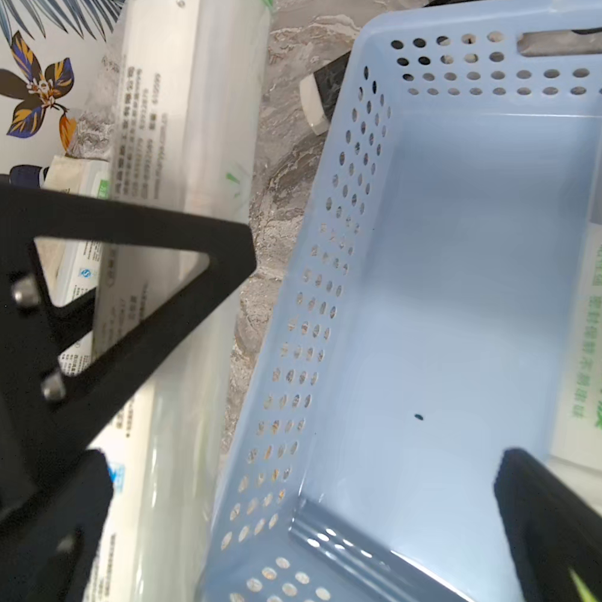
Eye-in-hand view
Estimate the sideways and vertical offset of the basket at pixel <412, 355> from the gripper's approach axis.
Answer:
right: 6.7 centimetres, then down: 9.5 centimetres
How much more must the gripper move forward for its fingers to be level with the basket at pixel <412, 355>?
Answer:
15.1 centimetres
